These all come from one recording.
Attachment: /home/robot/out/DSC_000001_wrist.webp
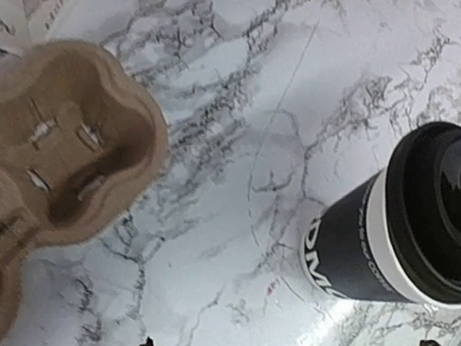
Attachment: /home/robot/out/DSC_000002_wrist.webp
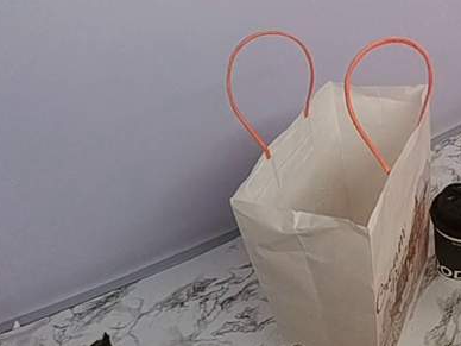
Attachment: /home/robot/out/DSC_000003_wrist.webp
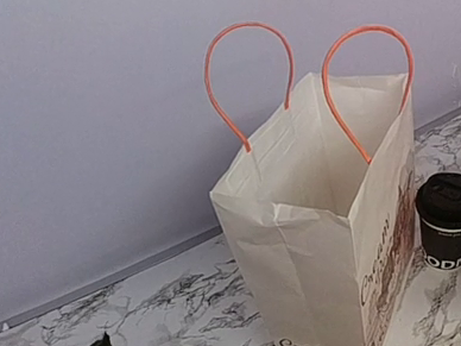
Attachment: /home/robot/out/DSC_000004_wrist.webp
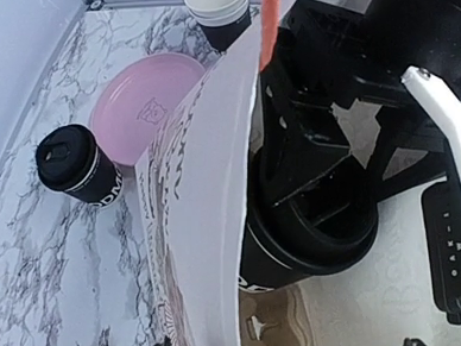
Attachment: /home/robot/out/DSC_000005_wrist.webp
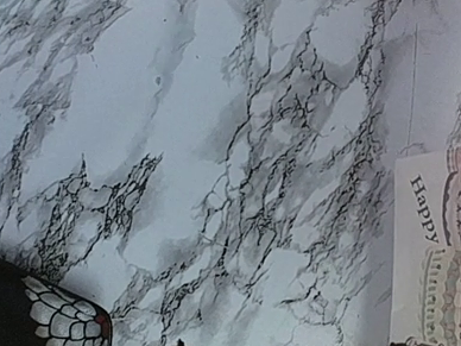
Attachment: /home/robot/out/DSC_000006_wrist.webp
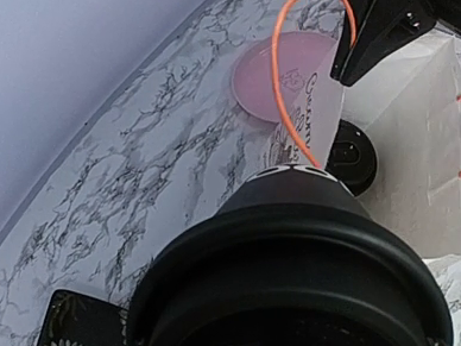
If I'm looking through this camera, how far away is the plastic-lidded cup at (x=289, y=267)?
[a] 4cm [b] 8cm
b
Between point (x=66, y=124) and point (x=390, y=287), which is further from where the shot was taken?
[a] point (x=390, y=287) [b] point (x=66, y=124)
b
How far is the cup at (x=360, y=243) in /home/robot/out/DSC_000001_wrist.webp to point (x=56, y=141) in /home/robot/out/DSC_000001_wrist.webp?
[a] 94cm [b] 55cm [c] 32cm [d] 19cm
d
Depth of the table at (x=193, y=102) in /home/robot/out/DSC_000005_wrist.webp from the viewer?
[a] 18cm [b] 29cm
b
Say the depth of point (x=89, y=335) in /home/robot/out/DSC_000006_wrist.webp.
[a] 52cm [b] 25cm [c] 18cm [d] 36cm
a
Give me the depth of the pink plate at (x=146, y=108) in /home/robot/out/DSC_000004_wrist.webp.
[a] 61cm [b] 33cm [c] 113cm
a
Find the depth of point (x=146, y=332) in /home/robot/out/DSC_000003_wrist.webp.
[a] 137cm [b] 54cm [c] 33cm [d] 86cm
b
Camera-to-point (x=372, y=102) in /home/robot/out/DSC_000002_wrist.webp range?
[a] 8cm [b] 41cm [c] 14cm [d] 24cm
b
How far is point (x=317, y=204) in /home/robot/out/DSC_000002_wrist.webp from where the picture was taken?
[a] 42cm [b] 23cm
a
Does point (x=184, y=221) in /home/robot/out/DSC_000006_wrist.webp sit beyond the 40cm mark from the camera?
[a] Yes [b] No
a
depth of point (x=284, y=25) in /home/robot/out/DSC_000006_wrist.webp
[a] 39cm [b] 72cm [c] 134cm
b
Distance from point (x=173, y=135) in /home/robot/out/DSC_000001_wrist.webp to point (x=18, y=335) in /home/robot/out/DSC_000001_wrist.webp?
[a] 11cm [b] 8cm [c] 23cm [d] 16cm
d
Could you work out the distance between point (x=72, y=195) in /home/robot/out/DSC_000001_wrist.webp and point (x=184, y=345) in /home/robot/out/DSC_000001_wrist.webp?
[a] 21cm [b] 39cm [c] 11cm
c
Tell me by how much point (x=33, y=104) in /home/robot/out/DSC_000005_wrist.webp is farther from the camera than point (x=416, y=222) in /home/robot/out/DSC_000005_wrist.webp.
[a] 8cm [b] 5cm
b
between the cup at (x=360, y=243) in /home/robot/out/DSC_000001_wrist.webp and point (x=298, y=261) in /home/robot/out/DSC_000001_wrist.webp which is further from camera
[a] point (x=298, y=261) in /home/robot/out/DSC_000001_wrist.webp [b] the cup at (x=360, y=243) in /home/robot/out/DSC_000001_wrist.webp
a
